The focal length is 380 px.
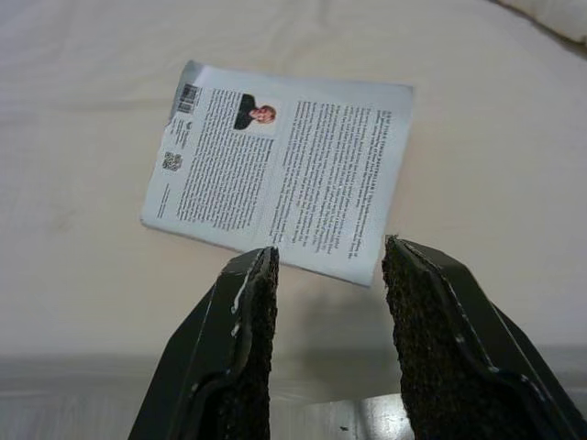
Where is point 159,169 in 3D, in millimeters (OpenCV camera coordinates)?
(-118, -46, 324)

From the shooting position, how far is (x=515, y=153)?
0.930 feet

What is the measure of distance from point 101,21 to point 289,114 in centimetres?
31.5

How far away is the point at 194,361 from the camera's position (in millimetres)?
63

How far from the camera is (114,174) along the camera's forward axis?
0.346 m

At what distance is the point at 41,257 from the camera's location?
330 mm

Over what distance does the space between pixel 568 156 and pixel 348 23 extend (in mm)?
228

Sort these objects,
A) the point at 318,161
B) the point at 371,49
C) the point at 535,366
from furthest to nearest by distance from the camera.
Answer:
the point at 371,49
the point at 318,161
the point at 535,366

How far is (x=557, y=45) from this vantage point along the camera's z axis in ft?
1.016

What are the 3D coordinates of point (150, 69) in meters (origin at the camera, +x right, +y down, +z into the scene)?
(-0.152, -0.162, 0.391)

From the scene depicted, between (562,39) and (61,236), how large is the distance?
465 mm

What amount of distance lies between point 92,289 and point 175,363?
290mm

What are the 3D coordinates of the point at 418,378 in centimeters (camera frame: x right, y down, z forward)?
(2.6, 3.3, 7.9)

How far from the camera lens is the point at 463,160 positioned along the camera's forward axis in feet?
0.938

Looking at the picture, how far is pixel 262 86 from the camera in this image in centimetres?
28.9

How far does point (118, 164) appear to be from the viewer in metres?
0.349

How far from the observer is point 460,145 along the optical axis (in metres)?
0.291

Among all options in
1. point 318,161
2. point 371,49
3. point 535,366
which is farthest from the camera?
point 371,49

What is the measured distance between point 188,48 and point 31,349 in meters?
0.320

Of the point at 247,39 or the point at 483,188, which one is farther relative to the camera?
the point at 247,39

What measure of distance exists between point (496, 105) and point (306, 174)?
168mm

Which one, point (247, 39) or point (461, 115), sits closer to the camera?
point (461, 115)

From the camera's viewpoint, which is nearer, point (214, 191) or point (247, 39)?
point (214, 191)
